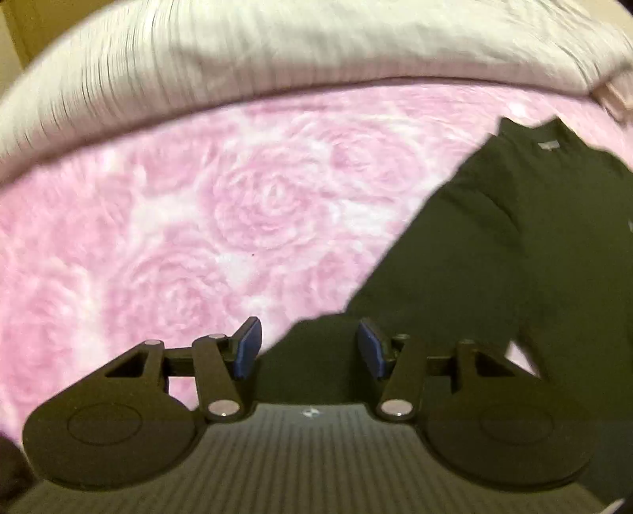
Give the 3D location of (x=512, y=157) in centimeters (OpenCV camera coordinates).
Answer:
(22.9, -12.3, 27.8)

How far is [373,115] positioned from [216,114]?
190 mm

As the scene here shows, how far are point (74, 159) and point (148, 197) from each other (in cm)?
17.7

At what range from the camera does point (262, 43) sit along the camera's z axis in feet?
0.938

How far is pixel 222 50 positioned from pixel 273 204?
0.223m

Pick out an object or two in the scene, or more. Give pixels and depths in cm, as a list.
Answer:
- pink rose-patterned bedspread (197, 221): 24.0 cm

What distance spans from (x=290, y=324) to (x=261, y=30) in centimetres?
34.0

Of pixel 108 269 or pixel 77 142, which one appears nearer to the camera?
pixel 108 269

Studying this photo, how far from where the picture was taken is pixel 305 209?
0.808 feet

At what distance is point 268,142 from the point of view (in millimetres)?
290

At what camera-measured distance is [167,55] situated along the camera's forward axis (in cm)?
25.8

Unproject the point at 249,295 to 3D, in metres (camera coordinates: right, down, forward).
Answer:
(-0.048, 0.024, 0.206)

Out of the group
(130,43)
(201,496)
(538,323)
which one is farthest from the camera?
(130,43)

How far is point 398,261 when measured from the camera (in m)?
0.205

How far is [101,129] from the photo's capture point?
295mm

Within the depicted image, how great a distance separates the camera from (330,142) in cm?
28.9

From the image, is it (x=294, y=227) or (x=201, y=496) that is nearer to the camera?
(x=201, y=496)

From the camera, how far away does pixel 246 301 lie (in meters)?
0.203
